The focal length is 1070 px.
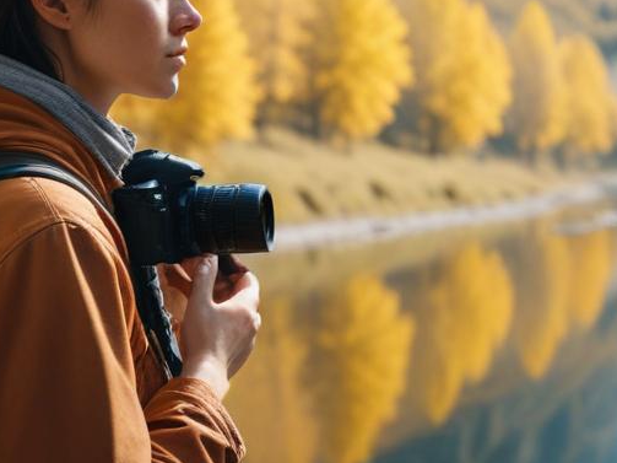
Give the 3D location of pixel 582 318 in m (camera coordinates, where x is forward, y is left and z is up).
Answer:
(17.52, -4.40, -1.38)

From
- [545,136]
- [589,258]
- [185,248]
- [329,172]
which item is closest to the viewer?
[185,248]

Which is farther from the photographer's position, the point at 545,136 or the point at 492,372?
the point at 545,136

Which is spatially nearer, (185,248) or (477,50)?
(185,248)

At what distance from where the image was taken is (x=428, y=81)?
5251cm

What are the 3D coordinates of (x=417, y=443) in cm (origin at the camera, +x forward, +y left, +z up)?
(1014, -101, -196)

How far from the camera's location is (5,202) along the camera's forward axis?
141 centimetres

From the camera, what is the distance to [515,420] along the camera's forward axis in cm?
1114

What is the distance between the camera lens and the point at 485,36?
5659cm

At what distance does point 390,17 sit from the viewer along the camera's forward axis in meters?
44.5

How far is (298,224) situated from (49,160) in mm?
29923

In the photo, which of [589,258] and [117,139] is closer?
[117,139]

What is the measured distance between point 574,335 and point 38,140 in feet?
49.8

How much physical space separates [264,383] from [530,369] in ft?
11.9

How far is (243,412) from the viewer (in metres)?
10.8

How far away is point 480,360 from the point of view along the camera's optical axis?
547 inches

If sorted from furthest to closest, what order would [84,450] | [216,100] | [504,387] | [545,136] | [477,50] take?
1. [545,136]
2. [477,50]
3. [216,100]
4. [504,387]
5. [84,450]

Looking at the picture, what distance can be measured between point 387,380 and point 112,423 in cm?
1133

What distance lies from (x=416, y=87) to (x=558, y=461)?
147 feet

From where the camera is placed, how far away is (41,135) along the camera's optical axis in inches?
62.6

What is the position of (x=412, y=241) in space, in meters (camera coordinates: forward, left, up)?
(29.65, -2.87, -0.25)

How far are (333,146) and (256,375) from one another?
3264 centimetres

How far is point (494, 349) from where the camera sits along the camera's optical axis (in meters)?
14.7
